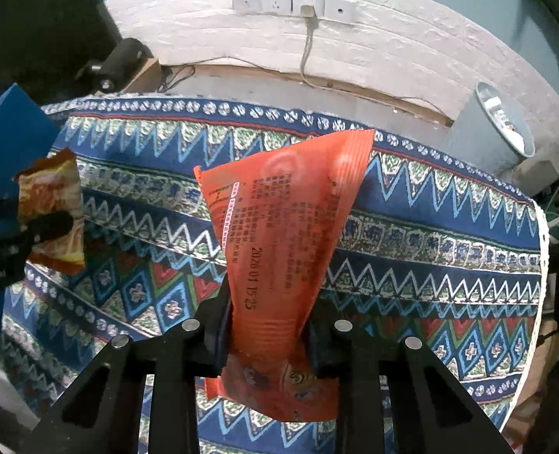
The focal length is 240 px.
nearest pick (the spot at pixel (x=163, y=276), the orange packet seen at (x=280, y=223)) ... The orange packet seen at (x=280, y=223).
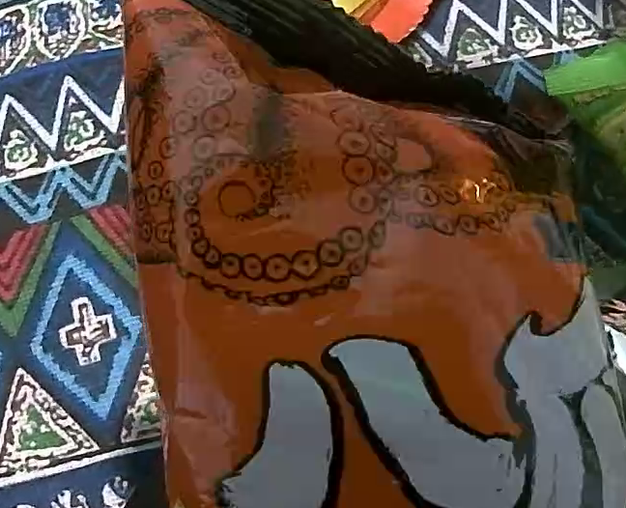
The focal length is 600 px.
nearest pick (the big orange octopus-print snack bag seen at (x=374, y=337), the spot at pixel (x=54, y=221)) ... The big orange octopus-print snack bag seen at (x=374, y=337).
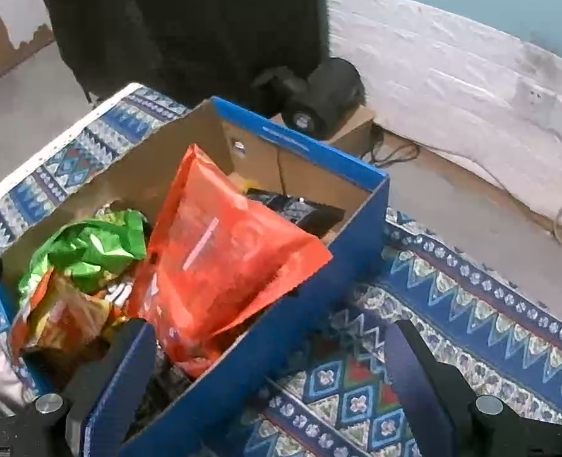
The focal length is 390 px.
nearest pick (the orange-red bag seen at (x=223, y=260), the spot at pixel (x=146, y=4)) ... The orange-red bag seen at (x=223, y=260).
